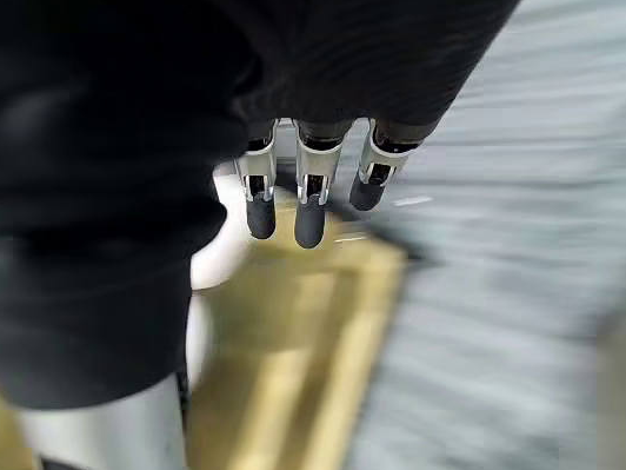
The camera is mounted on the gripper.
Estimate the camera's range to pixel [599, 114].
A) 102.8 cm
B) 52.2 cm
B)

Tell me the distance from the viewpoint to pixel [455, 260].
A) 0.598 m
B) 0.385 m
A)

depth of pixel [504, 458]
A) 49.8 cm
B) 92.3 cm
A)

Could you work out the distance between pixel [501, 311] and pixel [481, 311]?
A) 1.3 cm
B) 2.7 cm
B)

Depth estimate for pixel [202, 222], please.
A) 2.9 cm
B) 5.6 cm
B)

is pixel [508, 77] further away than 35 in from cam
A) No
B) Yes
A)

